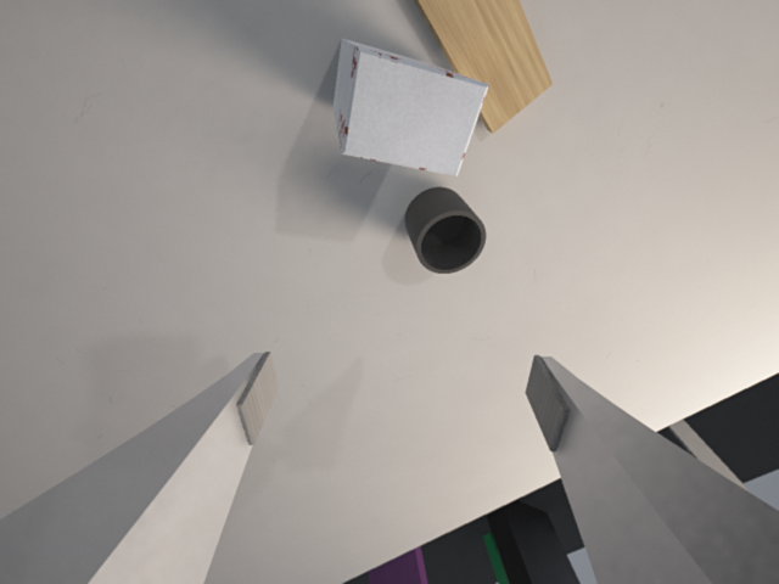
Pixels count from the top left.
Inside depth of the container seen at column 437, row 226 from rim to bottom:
2.5 cm
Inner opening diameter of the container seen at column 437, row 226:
3.1 cm
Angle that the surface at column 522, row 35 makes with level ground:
0 degrees
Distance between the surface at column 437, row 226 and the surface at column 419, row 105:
10.0 cm
